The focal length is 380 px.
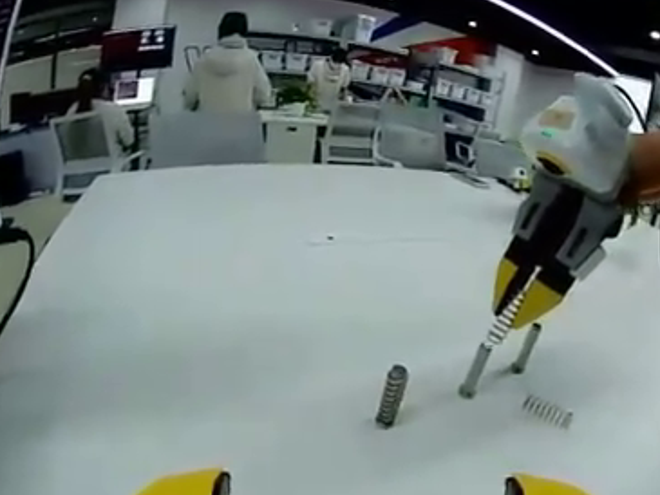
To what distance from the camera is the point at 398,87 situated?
17.514ft

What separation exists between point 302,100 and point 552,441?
381.7 cm

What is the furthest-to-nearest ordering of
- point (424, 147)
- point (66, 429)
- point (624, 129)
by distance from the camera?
point (424, 147) > point (66, 429) > point (624, 129)

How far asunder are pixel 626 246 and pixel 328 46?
549.2 cm

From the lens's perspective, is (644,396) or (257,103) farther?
(257,103)

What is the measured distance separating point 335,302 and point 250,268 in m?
0.136

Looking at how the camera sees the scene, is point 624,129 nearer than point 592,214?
Yes

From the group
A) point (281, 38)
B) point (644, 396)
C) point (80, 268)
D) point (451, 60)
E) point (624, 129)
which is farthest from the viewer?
point (451, 60)

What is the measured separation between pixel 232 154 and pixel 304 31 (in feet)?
16.389

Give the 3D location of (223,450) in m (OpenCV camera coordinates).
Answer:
(-0.083, 0.146, 0.245)

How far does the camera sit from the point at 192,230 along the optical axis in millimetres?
623

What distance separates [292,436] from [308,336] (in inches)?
5.13

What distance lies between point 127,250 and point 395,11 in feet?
21.061

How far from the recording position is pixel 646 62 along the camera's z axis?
12.299 ft

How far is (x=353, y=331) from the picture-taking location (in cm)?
40.3

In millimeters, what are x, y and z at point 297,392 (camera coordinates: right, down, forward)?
(-30, 123, 310)

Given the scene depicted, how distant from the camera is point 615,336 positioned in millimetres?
439

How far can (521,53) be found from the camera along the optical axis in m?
5.954

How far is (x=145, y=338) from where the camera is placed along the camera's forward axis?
1.158 feet

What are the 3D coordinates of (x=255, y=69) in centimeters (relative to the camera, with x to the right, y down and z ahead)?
(-50.9, -118.6, 231.1)

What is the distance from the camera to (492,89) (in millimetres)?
6072

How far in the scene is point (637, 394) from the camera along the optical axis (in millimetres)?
321

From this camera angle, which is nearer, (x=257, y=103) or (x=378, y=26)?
(x=257, y=103)
